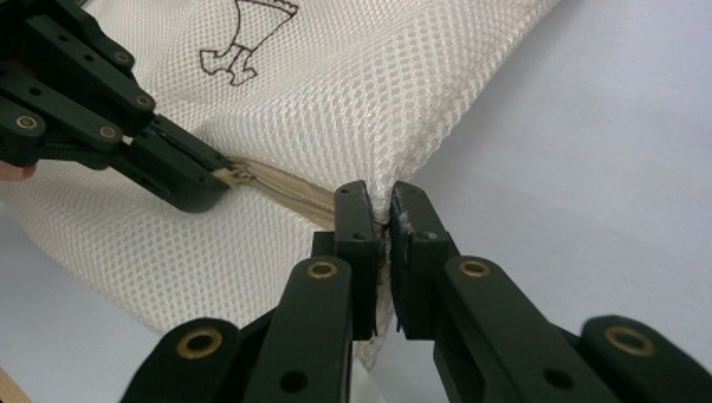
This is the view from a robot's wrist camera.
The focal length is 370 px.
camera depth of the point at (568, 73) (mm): 199
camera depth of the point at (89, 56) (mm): 150
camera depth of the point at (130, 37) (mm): 291
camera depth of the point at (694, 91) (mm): 178
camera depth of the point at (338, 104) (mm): 126
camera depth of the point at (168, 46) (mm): 260
